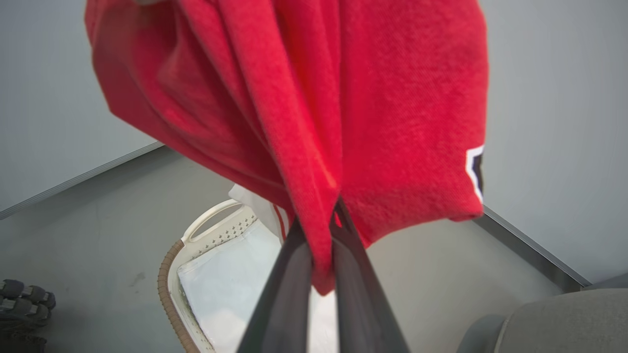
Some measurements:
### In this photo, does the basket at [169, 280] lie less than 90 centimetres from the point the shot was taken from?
Yep

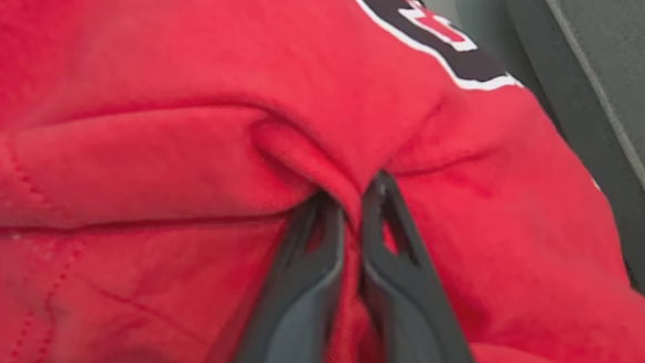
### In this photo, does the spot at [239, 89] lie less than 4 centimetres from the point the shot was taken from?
Nope

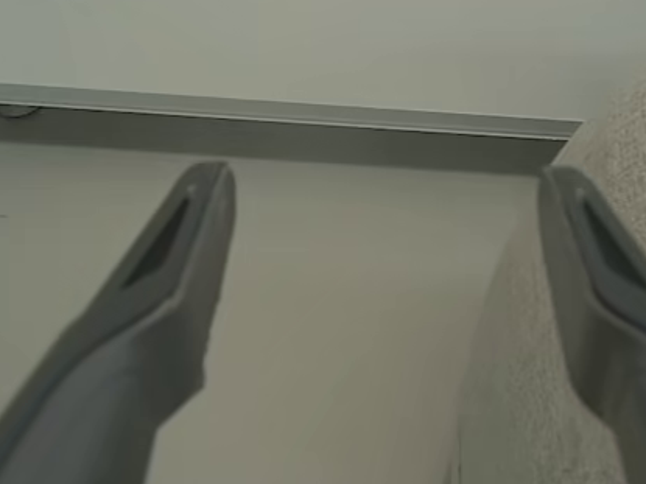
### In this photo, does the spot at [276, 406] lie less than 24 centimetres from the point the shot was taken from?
Nope

